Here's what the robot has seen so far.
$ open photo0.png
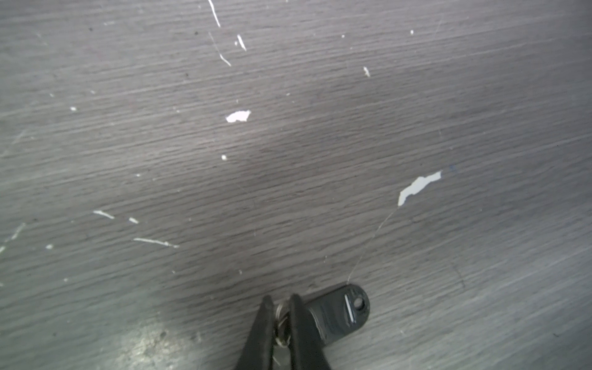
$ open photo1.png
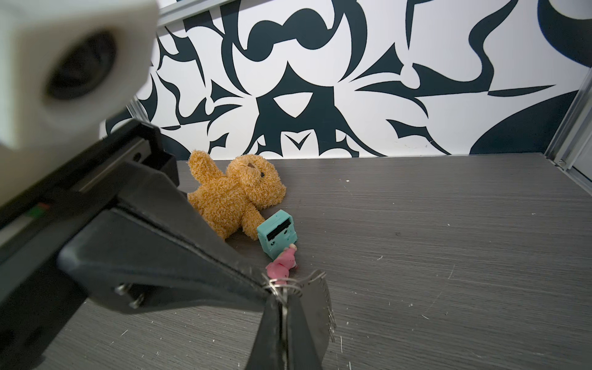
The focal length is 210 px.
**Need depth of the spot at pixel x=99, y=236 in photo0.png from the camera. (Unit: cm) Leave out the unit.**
9.8

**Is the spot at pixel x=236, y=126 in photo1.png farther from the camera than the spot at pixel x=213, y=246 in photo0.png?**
Yes.

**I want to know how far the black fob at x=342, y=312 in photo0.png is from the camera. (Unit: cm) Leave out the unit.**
11.0

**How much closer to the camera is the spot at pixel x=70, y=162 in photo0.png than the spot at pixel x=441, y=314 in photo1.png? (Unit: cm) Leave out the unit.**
15.9

